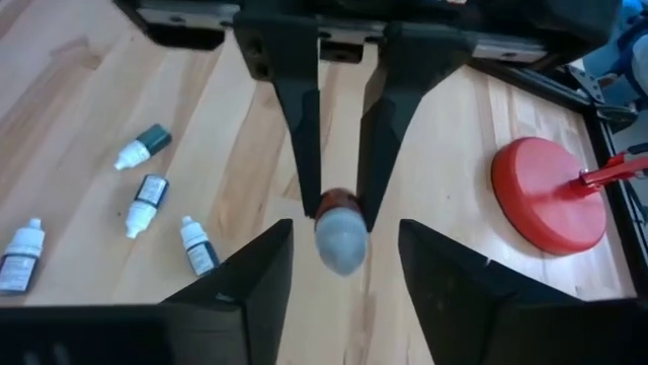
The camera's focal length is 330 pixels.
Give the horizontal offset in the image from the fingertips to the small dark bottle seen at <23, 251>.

0.198 meters to the left, roughly.

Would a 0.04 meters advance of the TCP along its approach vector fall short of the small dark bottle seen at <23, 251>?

yes

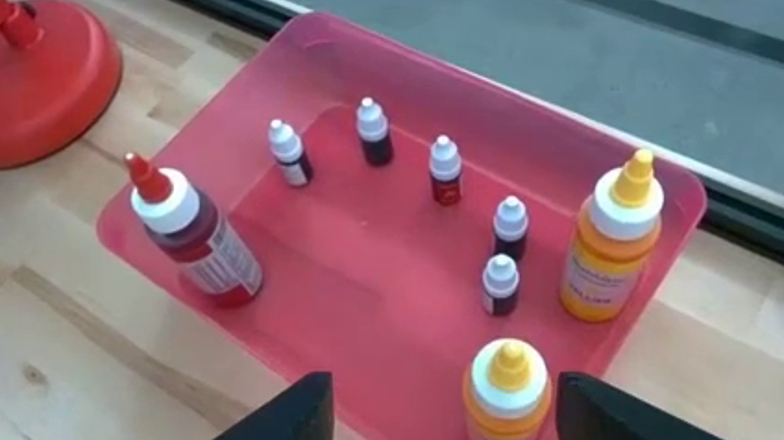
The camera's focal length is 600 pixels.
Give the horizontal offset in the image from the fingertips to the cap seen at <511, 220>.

0.046 meters to the right, roughly.

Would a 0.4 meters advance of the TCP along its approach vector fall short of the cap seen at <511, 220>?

no

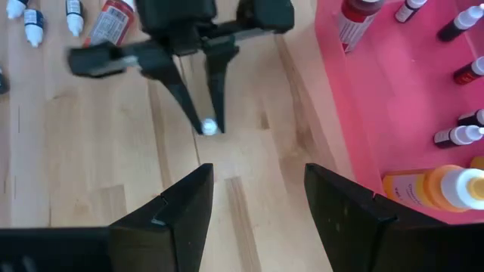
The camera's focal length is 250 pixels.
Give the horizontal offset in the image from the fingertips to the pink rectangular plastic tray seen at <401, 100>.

0.170 meters to the right, roughly.

